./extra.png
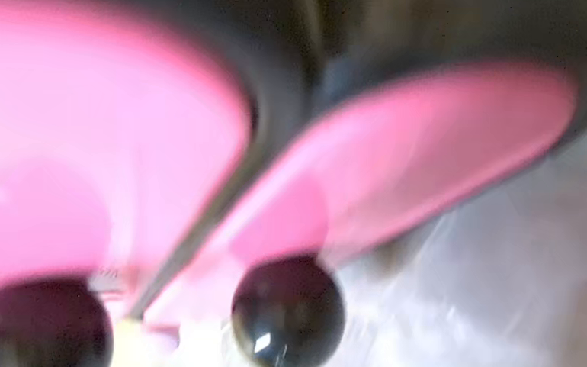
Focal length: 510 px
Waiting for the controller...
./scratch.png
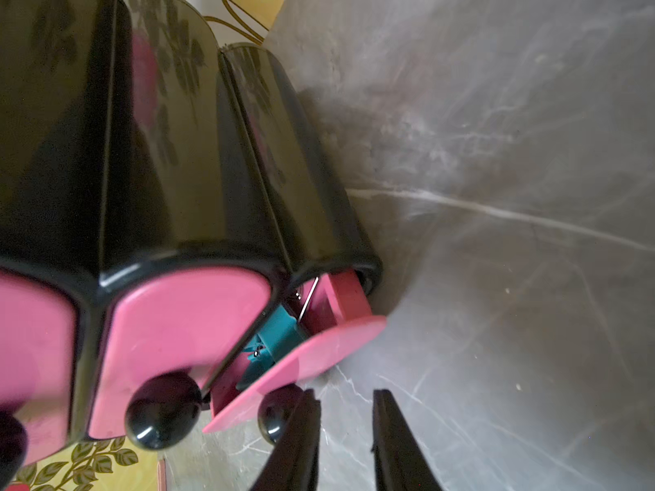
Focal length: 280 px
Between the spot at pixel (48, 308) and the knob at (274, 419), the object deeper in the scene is the knob at (274, 419).
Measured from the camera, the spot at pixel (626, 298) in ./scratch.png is 3.3 inches away.
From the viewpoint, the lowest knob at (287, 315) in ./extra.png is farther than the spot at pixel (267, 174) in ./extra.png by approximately 1.7 inches.
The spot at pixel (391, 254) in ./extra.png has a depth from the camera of 6.0 inches.
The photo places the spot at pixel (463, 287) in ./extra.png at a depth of 5.0 inches.
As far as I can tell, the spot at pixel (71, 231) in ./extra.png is 3.7 inches from the camera.
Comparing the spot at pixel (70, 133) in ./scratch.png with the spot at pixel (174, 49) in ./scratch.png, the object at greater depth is the spot at pixel (174, 49) in ./scratch.png.
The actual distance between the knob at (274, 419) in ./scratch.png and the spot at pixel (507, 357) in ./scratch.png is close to 4.8 inches.
